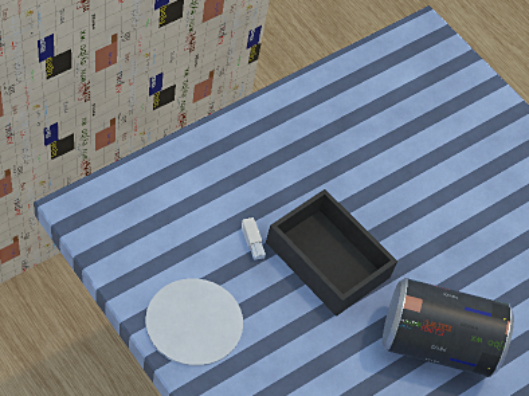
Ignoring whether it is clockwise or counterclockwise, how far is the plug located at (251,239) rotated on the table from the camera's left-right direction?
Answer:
73°
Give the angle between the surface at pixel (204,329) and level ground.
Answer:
0°
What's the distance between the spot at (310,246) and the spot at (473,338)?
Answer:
20.3 cm
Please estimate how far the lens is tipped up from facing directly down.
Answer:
35°
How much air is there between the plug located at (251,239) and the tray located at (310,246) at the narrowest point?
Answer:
0.7 cm
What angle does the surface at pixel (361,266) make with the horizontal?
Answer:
1°
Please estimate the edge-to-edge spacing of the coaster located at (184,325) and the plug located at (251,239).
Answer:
4.8 cm
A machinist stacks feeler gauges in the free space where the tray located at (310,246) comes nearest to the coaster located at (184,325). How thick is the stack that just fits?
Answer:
7.2 cm
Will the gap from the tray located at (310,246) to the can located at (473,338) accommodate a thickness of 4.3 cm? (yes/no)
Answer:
no
